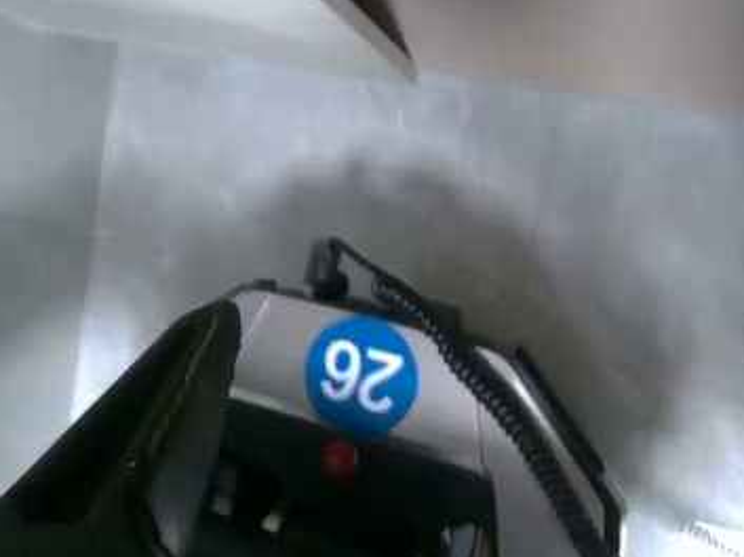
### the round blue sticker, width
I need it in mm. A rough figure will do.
roughly 93 mm

